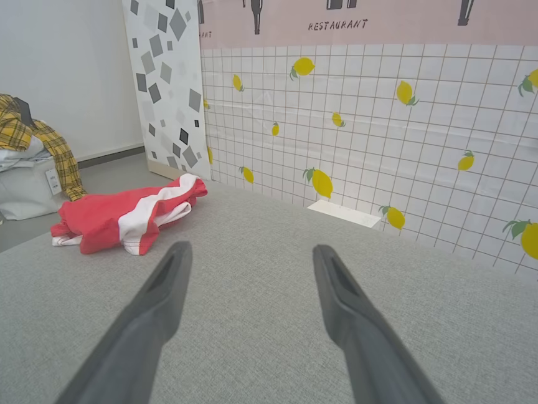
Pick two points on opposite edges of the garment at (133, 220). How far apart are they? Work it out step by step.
True size ≈ 21.1 cm
Opposite edges: (53, 238), (190, 208)
Size in the image = √((190 - 53)² + (238 - 208)²) = 140 px
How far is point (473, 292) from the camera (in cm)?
33.3
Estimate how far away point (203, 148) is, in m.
1.39
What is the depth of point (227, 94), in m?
1.18
